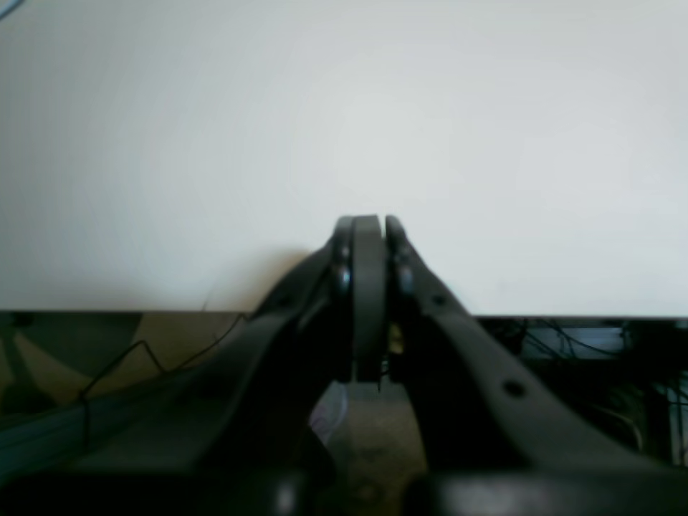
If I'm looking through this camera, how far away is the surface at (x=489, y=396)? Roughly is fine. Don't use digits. Fifty-nine millimetres.
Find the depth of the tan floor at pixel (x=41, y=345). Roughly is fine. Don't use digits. One thousand one hundred sixty-six millimetres.
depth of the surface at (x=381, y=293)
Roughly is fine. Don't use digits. Ninety-six millimetres.
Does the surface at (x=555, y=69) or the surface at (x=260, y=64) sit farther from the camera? The surface at (x=260, y=64).
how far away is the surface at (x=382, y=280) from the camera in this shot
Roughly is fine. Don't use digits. Ninety-seven millimetres.
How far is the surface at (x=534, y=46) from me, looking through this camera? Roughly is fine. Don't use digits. One hundred forty-one millimetres.
